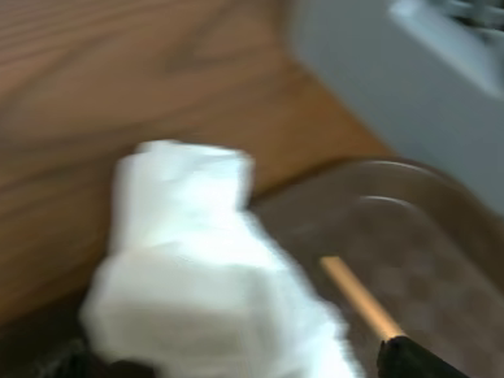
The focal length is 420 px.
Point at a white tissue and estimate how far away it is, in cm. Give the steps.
Location: (201, 308)
Edges: (106, 358), (286, 255)
Apparent size = √((286 − 106)² + (358 − 255)²) = 207 px
Physical size ≈ 7.6 cm
Distance = focal length × physical size ÷ apparent size = 420 × 7.6 ÷ 207 = 15.4 cm
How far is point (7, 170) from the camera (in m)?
0.195
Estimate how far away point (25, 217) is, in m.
0.184
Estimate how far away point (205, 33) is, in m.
0.257
